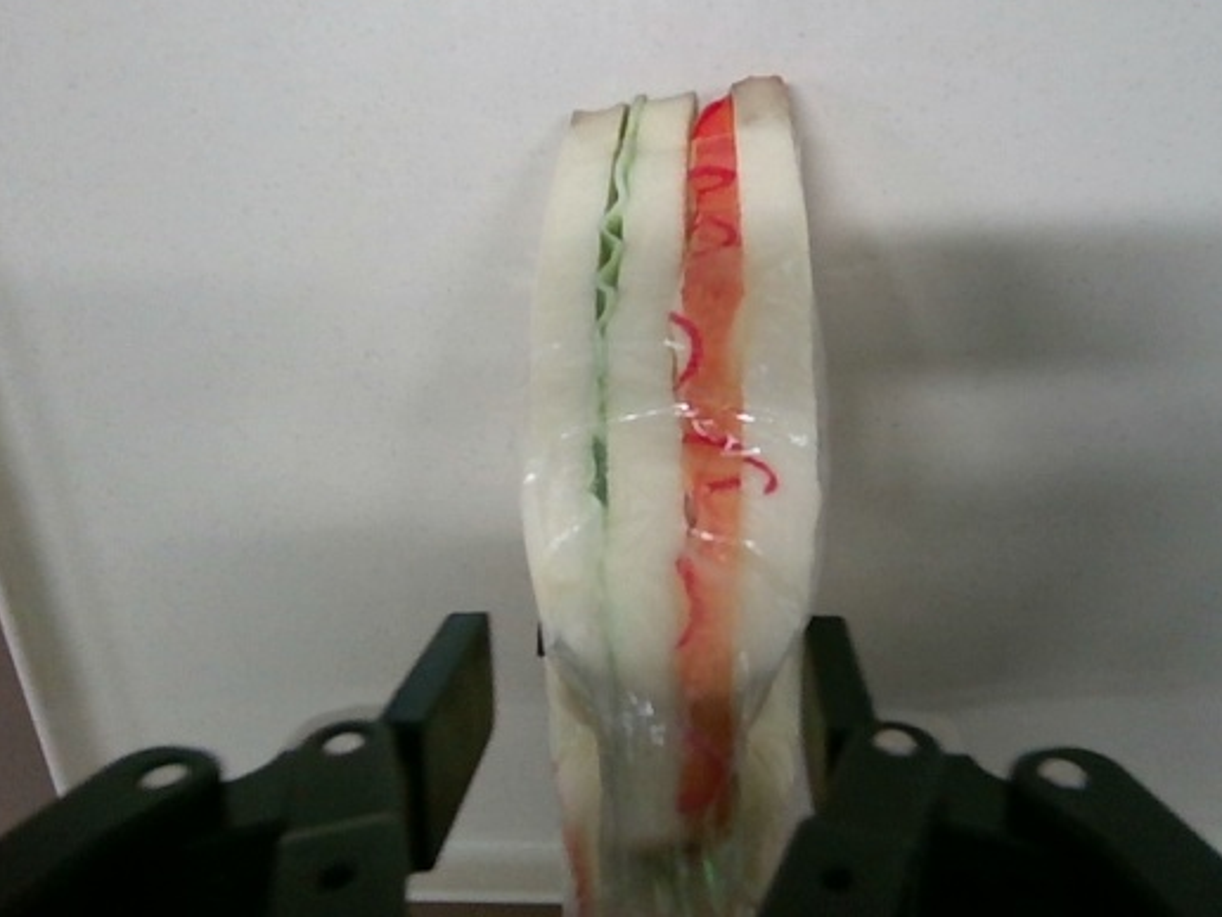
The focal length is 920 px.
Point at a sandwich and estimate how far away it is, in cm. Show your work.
Pixel: (673, 489)
Endpoints: (519, 497), (820, 497)
Span in the image = 820 - 519 = 301 px
Physical span: about 5.0 cm
Depth = focal length * physical span / span in the image = 920 * 5.0 / 301 = 15.3 cm
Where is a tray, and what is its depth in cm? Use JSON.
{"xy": [1140, 138], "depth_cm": 18.9}
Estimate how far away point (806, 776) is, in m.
0.151
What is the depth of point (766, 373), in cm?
15.6
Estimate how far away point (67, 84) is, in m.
0.206
